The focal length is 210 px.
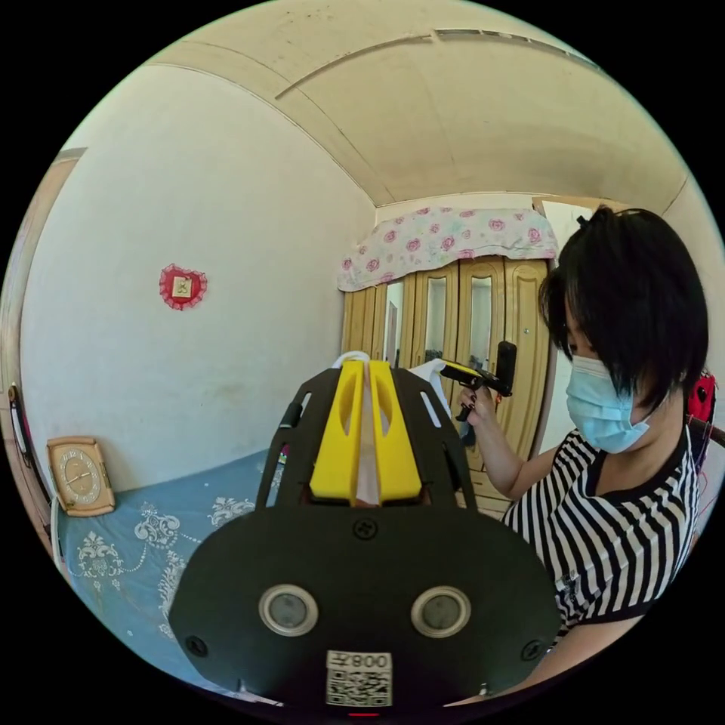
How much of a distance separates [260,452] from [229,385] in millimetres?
589

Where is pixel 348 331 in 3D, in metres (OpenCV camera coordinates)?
(-0.173, -0.368, 2.118)

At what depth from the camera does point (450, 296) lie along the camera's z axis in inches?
63.23

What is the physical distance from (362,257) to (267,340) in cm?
123.4

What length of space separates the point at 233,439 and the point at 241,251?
1258 mm

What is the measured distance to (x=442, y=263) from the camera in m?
1.539

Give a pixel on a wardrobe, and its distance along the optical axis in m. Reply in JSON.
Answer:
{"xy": [483, 317], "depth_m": 1.500}

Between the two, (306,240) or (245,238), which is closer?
(245,238)

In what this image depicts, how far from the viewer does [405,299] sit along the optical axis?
1.807 meters

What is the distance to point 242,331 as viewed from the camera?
49.36 inches

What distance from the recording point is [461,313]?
1575mm

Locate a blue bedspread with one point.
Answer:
[128, 544]

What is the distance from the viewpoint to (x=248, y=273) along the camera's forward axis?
1.209 m

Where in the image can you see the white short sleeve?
(367, 453)

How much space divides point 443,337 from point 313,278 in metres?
1.219

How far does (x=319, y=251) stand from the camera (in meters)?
1.716

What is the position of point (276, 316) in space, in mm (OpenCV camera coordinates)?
(-664, -381, 1466)

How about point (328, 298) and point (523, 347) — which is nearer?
point (523, 347)

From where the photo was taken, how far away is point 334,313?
201.7 cm

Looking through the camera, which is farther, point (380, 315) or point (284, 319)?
point (380, 315)
